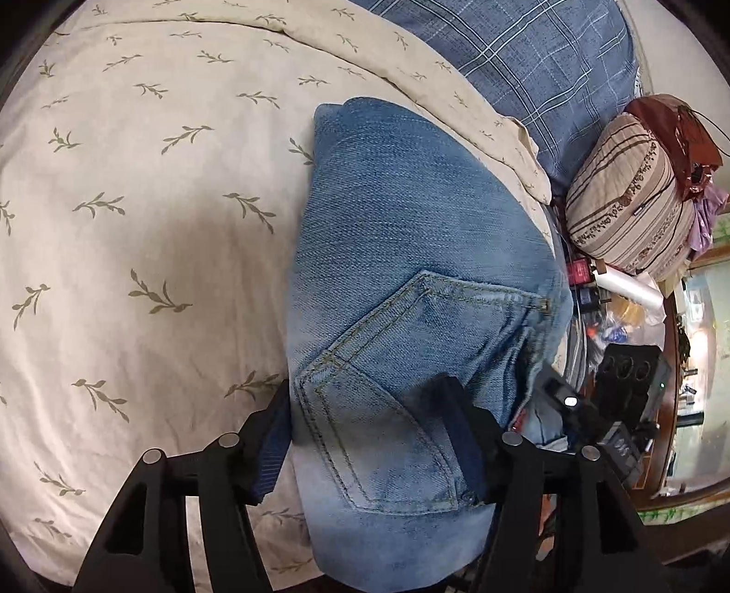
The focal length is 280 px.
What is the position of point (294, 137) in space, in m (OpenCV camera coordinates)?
(-0.037, -0.083, 0.130)

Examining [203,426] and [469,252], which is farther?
[469,252]

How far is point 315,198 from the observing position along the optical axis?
11.9 centimetres

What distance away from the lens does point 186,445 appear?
0.253ft

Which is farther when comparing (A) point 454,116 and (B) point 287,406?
(A) point 454,116

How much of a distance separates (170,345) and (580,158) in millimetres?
706

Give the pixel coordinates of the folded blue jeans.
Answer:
[412,254]

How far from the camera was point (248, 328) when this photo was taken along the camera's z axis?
10.2 centimetres

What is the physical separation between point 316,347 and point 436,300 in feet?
0.166

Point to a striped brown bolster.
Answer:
[629, 199]

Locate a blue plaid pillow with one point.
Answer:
(542,56)

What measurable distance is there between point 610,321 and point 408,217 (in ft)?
2.308

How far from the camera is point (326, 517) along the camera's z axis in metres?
0.095

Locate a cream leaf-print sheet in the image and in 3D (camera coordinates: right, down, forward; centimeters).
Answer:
[136, 204], at (-8.9, -3.7, 8.0)

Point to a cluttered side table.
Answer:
(620,310)

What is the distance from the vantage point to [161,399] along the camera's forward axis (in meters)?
0.076

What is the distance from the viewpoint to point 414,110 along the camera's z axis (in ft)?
0.678

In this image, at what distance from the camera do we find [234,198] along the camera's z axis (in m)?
0.107

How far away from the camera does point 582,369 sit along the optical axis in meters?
0.512

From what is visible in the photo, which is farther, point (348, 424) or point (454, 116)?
point (454, 116)

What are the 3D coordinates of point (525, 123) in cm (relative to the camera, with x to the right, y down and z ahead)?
(26.1, -29.0, 35.4)

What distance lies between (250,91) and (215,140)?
45 mm
